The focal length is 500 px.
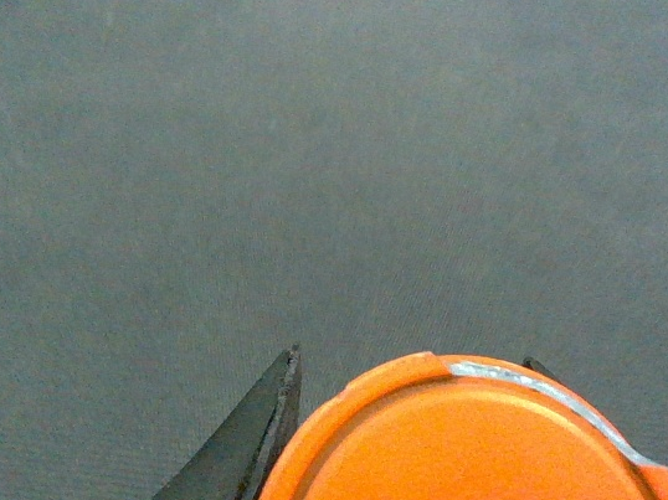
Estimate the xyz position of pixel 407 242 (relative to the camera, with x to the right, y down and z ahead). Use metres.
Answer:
(0.040, -0.004, 0.266)

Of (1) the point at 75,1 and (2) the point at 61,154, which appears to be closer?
(2) the point at 61,154

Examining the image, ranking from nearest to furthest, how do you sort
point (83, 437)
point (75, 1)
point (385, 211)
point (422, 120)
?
point (83, 437)
point (385, 211)
point (422, 120)
point (75, 1)

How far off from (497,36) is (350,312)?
0.966ft

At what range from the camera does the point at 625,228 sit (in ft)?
0.893

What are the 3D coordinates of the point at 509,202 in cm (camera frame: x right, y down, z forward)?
(10.1, -2.7, 28.5)

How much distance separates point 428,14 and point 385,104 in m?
0.143

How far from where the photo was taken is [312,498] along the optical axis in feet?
0.203

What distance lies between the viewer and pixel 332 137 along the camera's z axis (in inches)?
12.75

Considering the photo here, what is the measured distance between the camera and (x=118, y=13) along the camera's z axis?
17.06 inches

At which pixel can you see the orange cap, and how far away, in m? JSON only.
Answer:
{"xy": [474, 464], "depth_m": 0.062}

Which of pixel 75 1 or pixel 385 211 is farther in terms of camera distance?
pixel 75 1

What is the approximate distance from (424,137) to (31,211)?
0.238 meters

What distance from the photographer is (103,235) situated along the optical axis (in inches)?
10.73

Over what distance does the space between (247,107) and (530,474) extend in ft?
1.055

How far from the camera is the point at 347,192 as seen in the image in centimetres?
29.1

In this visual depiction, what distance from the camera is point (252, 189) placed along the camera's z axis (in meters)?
0.293

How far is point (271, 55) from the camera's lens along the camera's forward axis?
38.8 cm
